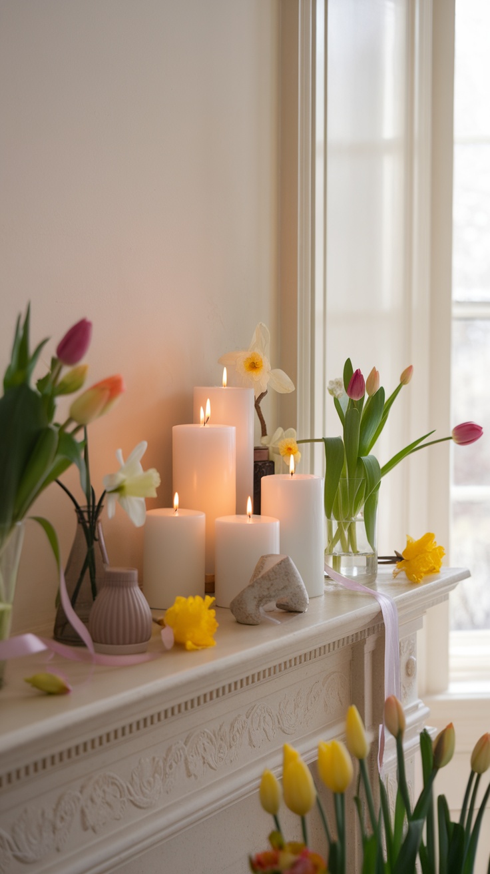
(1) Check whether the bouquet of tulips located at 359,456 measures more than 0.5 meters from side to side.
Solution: no
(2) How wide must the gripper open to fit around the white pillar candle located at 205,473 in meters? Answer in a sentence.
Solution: I'd estimate 0.07 meters.
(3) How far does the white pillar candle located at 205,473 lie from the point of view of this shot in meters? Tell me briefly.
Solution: Somewhere near 1.37 meters.
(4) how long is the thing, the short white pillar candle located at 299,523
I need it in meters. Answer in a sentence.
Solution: I'd put the short white pillar candle located at 299,523 at 0.14 meters.
